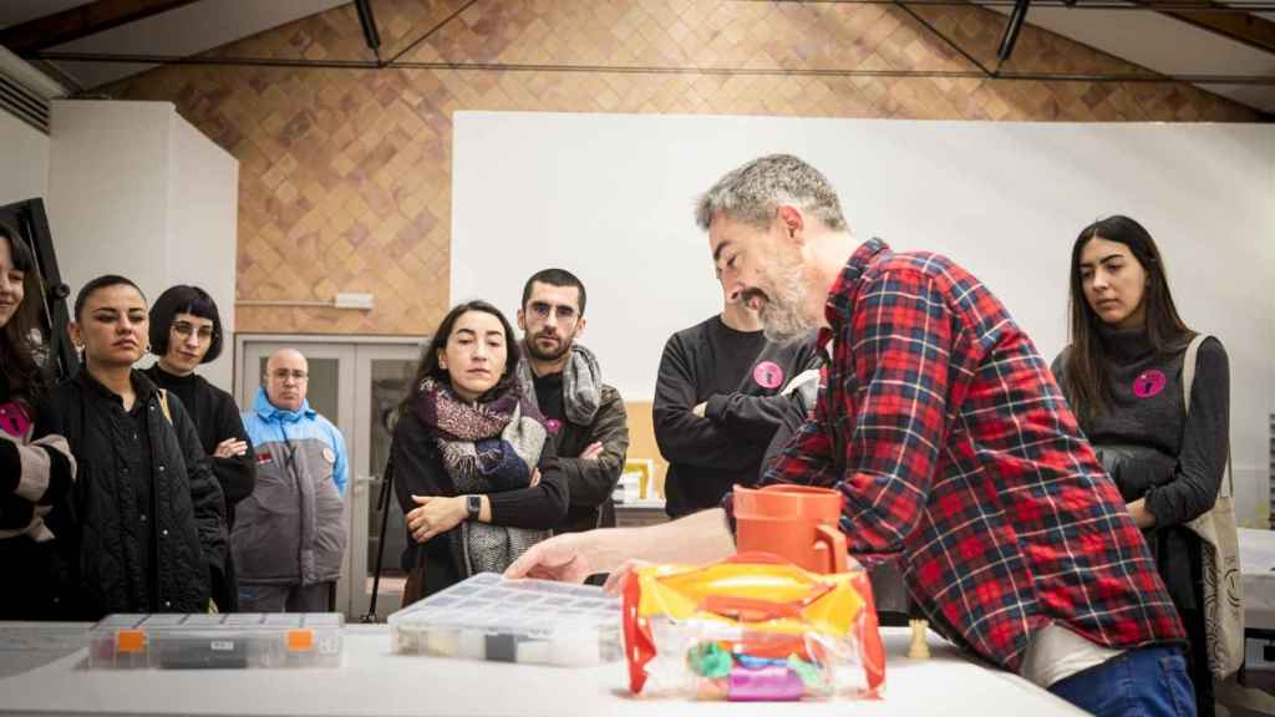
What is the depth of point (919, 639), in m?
1.273
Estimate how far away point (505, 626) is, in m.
1.180
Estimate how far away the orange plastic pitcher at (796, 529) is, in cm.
110.2
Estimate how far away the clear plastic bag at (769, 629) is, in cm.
98.4
